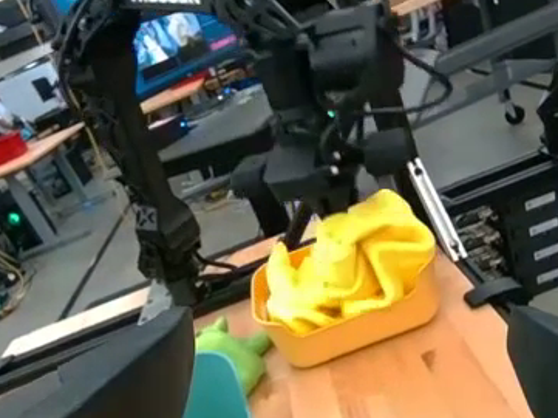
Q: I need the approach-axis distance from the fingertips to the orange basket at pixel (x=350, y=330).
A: 0.375 metres along the approach axis.
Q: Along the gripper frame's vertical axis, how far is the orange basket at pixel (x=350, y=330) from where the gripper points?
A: Shift 0.206 metres down.
